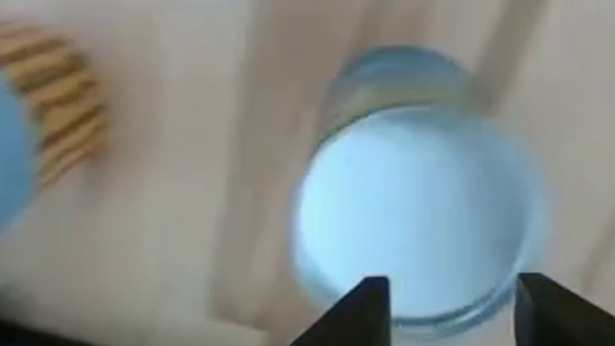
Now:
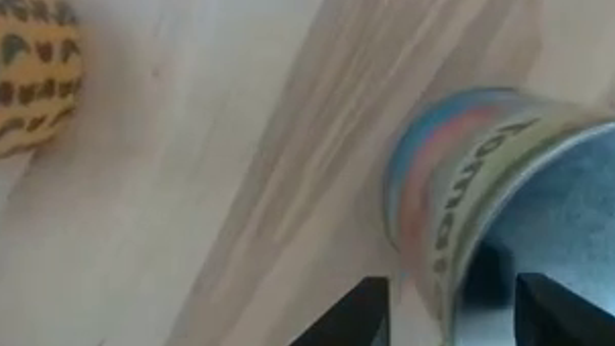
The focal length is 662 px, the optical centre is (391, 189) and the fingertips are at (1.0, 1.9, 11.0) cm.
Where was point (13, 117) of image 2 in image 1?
[62, 148]
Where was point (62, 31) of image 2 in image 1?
[76, 78]
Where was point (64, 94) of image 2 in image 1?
[90, 119]
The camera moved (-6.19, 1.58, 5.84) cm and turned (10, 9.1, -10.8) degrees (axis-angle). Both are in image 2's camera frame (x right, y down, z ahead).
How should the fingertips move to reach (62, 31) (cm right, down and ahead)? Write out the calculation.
In image 1: (76, 78)
Lens distortion: small
Without the rotation = (76, 78) rotated by (-10, -9.1, 10.8) degrees = (-37, 118)
Parallax in x = -37 − 62 = -99 px
Pixels from centre = -37 − 391 = -428 px
Depth = (focal length × move right − pixels from centre × move ahead) / parallax = (662 × (-6.19) − (-428) × 5.84) / (-99) = (-4097.78 − (-2499.52)) / (-99) = -1598.26 / (-99) = 16.1 cm
Right of the camera = (x − centre x) × depth / focal length = (62 − 391) × 16.1 / 662 = -8.0 cm
Down from the camera = (y − centre y) × depth / focal length = (31 − 189) × 16.1 / 662 = -3.8 cm
From the fingertips = (right, down, depth) − fingertips = (-8.0, -3.8, 16.1) − (1.0, 1.9, 11.0) = (-9.0, -5.7, 5.1) cm
Would the fingertips close on that exact spot? no
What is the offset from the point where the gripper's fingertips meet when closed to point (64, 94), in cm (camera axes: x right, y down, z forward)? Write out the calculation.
In image 1: (90, 119)
Lens distortion: small
Without the rotation = (90, 119) rotated by (-10, -9.1, 10.8) degrees = (-34, 163)
Parallax in x = -34 − 64 = -98 px
Pixels from centre = -34 − 391 = -425 px
Depth = (focal length × move right − pixels from centre × move ahead) / parallax = (662 × (-6.19) − (-425) × 5.84) / (-98) = (-4097.78 − (-2482)) / (-98) = -1615.78 / (-98) = 16.5 cm
Right of the camera = (x − centre x) × depth / focal length = (64 − 391) × 16.5 / 662 = -8.2 cm
Down from the camera = (y − centre y) × depth / focal length = (94 − 189) × 16.5 / 662 = -2.4 cm
From the fingertips = (right, down, depth) − fingertips = (-8.2, -2.4, 16.5) − (1.0, 1.9, 11.0) = (-9.2, -4.3, 5.5) cm
Would the fingertips close on that exact spot? no
